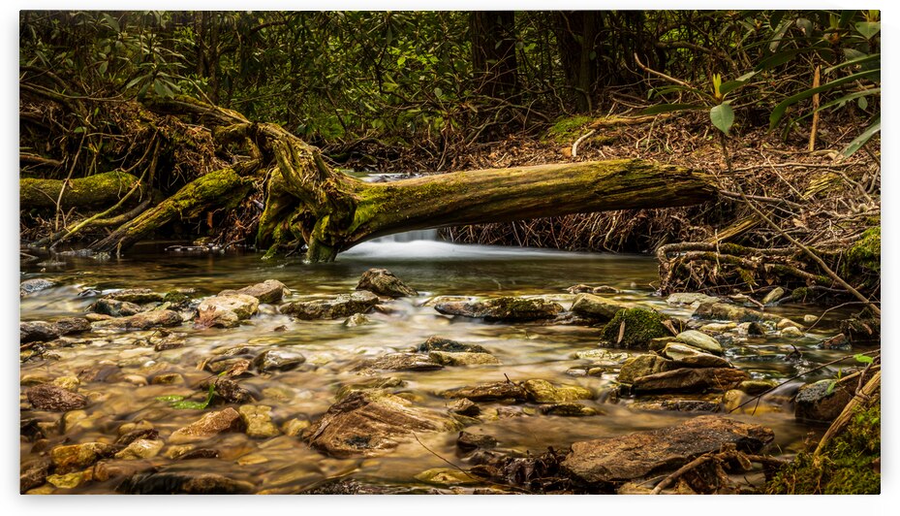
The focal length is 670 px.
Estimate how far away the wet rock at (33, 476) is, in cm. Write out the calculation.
Endpoints: (48, 459), (20, 493)
Actual span ≈ 14.4 cm
Span in the image = √((48 - 20)² + (493 - 459)²) = 44 px
Distance from the camera = focal length × actual span / span in the image = 670 × 14.4 / 44 = 219.3 cm
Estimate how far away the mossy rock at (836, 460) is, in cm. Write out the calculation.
Endpoints: (765, 484), (880, 484)
Actual span ≈ 34.6 cm
Span in the image = 880 - 765 = 115 px
Distance from the camera = focal length × actual span / span in the image = 670 × 34.6 / 115 = 201.6 cm
